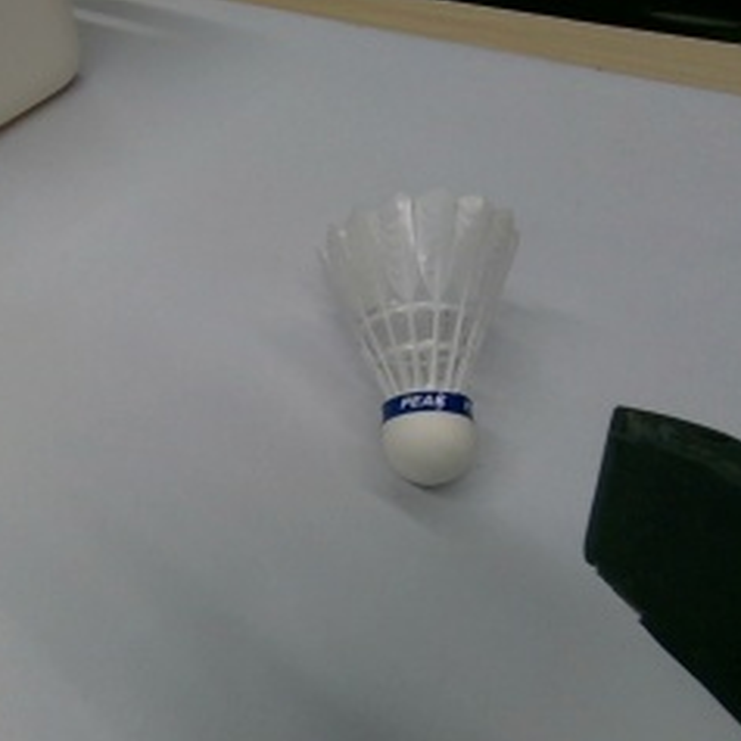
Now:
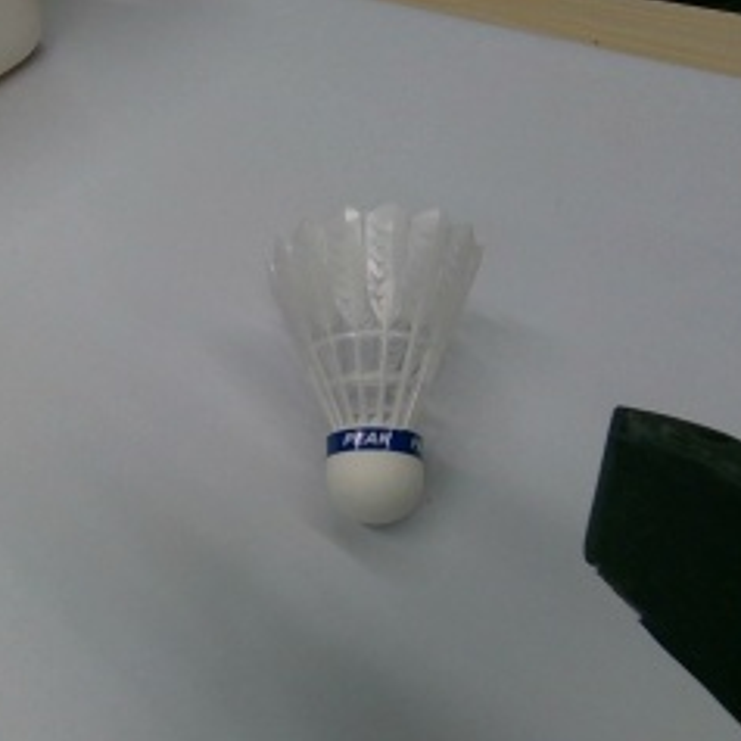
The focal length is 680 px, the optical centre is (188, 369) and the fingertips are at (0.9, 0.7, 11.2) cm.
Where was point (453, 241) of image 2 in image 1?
[495, 223]
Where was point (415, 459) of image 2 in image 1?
[468, 420]
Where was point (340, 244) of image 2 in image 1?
[393, 225]
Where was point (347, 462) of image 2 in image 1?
[403, 424]
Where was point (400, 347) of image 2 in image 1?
[450, 318]
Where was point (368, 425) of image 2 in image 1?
[423, 390]
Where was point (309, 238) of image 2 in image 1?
[363, 221]
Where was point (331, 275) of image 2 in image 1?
[385, 253]
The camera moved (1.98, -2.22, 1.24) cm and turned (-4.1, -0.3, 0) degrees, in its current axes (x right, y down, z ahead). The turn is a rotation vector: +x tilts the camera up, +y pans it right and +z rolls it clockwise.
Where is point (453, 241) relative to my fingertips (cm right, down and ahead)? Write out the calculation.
Match in image 1: (495, 223)
Lens distortion: small
Without the rotation = (495, 223) rotated by (4.1, 0.3, 0) degrees = (505, 171)
Shift in y = 171 − 241 = -70 px
Pixels from centre = 171 − 369 = -198 px
Depth = (focal length × move down − pixels from centre × move ahead) / shift = (680 × (-2.22) − (-198) × 1.24) / (-70) = (-1509.6 − (-245.52)) / (-70) = -1264.08 / (-70) = 18.1 cm
Right of the camera = (x − centre x) × depth / focal length = (453 − 188) × 18.1 / 680 = 7.1 cm
Down from the camera = (y − centre y) × depth / focal length = (241 − 369) × 18.1 / 680 = -3.4 cm
Offset = (right, down, depth) − fingertips = (7.1, -3.4, 18.1) − (0.9, 0.7, 11.2) = (6.2, -4.1, 6.9) cm
Between the fingers? no
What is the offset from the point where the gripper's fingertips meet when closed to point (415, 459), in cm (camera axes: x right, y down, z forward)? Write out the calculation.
Match in image 1: (468, 420)
Lens distortion: small
Without the rotation = (468, 420) rotated by (4.1, 0.3, 0) degrees = (471, 371)
Shift in y = 371 − 459 = -88 px
Pixels from centre = 371 − 369 = 2 px
Depth = (focal length × move down − pixels from centre × move ahead) / shift = (680 × (-2.22) − 2 × 1.24) / (-88) = (-1509.6 − 2.48) / (-88) = -1512.08 / (-88) = 17.2 cm
Right of the camera = (x − centre x) × depth / focal length = (415 − 188) × 17.2 / 680 = 5.7 cm
Down from the camera = (y − centre y) × depth / focal length = (459 − 369) × 17.2 / 680 = 2.3 cm
Offset = (right, down, depth) − fingertips = (5.7, 2.3, 17.2) − (0.9, 0.7, 11.2) = (4.8, 1.6, 6.0) cm
Between the fingers? no
